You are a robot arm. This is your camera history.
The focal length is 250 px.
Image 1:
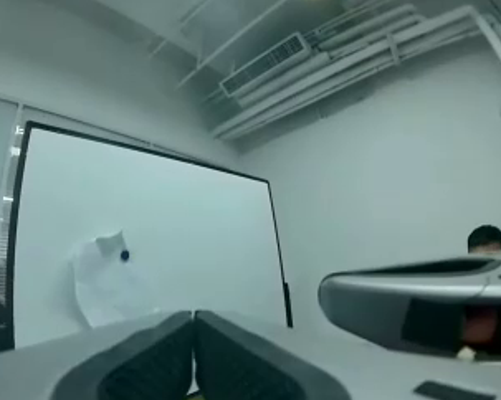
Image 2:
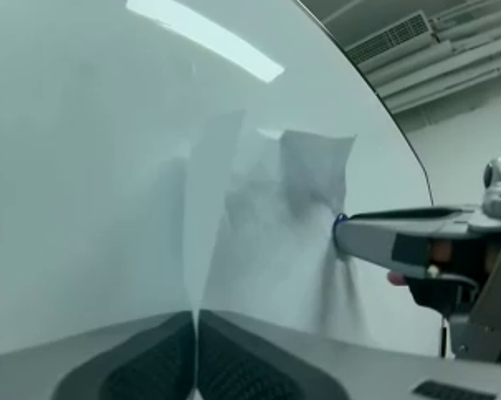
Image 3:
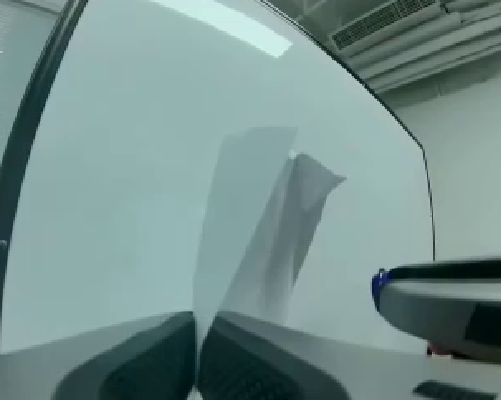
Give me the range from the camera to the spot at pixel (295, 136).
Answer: 37 cm
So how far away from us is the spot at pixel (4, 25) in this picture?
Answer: 66 cm
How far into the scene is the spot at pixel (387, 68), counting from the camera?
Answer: 190 cm
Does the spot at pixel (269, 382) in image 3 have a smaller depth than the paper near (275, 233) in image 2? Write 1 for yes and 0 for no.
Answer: 1
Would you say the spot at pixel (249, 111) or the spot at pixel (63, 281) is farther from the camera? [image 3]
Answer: the spot at pixel (249, 111)
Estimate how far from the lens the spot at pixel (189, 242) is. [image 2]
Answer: 11 cm
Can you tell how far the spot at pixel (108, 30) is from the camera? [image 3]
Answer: 20 cm
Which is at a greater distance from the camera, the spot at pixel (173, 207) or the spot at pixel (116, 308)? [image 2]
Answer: the spot at pixel (173, 207)
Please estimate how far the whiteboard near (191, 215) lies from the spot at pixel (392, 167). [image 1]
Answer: 208 cm
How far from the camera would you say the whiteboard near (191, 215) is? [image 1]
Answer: 91 cm
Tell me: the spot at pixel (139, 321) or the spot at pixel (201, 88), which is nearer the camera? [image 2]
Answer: the spot at pixel (139, 321)
